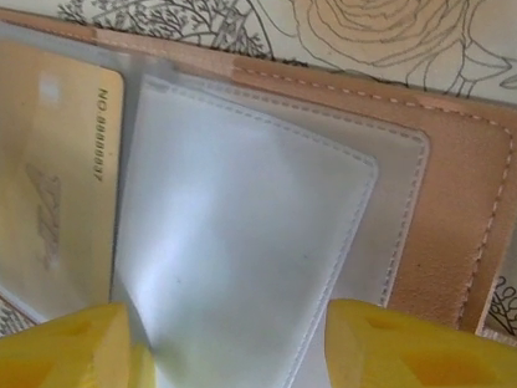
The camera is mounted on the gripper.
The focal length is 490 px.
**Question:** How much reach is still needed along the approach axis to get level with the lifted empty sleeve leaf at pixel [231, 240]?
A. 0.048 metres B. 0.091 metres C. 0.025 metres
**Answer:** C.

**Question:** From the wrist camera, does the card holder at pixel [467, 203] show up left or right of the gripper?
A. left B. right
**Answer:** B.

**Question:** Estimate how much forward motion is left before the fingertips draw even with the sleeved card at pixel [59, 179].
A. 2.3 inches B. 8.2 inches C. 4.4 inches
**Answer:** A.

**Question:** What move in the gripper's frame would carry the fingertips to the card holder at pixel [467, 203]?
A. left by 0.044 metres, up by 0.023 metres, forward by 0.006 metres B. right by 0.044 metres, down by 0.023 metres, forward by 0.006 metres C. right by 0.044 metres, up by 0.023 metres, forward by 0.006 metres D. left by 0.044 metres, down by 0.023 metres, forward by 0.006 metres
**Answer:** C.

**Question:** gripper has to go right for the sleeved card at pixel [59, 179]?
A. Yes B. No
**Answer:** B.

